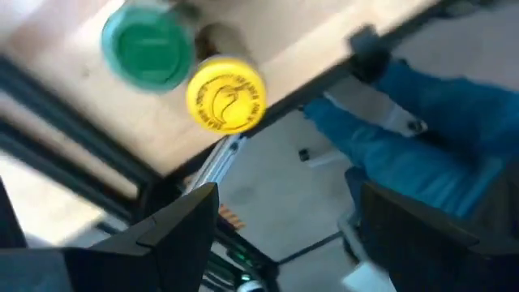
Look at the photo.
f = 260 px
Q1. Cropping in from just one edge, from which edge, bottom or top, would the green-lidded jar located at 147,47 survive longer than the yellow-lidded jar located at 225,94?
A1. bottom

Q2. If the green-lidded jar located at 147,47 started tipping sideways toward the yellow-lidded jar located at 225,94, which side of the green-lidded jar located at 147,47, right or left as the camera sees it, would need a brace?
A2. right

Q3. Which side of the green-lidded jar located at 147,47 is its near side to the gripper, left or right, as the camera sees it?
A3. right

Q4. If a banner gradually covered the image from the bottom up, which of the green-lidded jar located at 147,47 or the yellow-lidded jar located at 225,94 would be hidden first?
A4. the yellow-lidded jar

